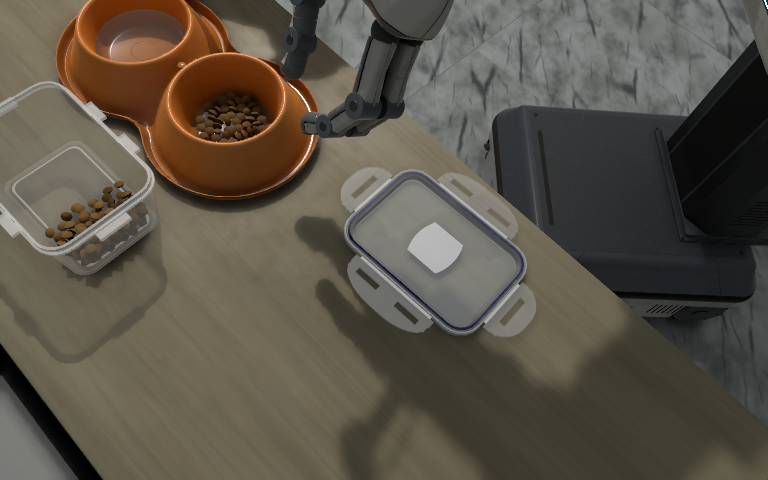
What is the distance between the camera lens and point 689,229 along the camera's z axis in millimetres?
1294

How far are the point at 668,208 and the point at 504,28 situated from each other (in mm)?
848

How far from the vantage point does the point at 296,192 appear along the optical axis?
531mm

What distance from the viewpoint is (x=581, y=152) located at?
54.46 inches

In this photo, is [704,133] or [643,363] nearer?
[643,363]

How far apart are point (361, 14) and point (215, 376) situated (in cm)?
161.9

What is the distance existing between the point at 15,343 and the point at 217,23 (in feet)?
1.126

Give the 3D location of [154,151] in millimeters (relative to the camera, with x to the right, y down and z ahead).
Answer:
(-200, -77, 535)

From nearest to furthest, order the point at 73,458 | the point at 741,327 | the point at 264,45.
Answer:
the point at 73,458 < the point at 264,45 < the point at 741,327

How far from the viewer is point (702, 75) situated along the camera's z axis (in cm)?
188.6

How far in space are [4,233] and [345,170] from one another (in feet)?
0.921

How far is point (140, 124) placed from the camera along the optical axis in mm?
540

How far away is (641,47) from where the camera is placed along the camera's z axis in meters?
1.915

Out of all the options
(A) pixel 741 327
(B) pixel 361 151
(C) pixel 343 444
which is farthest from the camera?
(A) pixel 741 327

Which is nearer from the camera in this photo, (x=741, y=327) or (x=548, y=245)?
(x=548, y=245)

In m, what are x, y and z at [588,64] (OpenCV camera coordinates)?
(0.622, -0.534, 1.862)

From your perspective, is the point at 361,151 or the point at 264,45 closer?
the point at 361,151

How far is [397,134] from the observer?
0.569 metres

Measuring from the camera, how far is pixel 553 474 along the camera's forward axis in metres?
0.446

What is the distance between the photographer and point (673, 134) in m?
1.365

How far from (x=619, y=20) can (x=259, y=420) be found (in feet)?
6.318

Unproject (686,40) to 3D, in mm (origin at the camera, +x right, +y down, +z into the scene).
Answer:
(962, -635, 1948)

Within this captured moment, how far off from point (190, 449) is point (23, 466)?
107 mm
